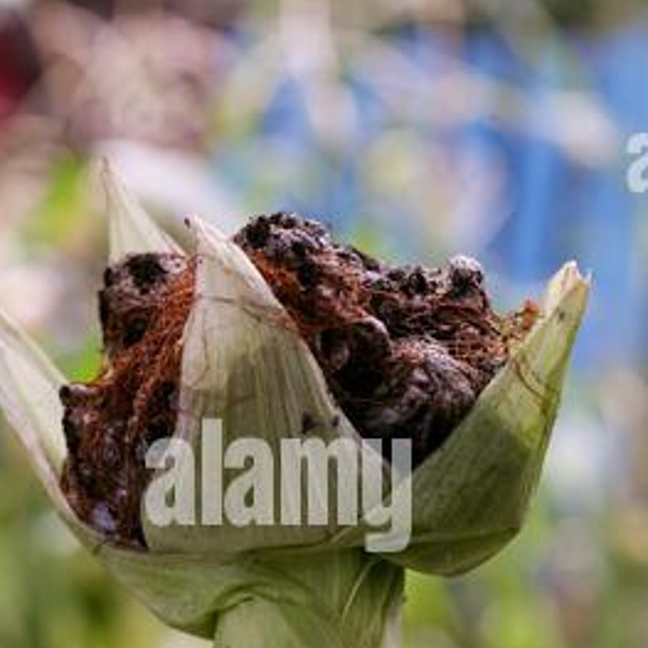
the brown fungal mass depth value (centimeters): 48.1
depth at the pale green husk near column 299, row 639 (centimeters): 49.4
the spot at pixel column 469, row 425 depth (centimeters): 47.9
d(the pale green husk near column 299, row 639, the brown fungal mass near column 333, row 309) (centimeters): 6.1
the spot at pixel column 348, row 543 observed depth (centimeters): 48.7
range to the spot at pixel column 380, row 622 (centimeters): 50.0
